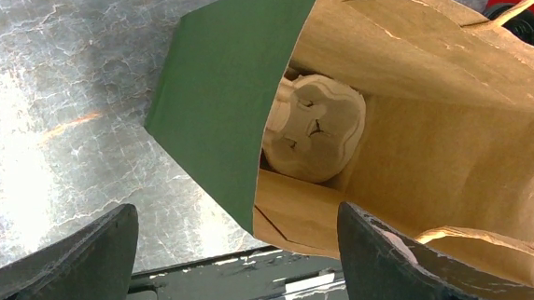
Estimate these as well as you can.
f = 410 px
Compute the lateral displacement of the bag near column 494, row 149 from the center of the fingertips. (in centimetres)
Right: 18.7 cm
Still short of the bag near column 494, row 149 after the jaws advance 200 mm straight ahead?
No
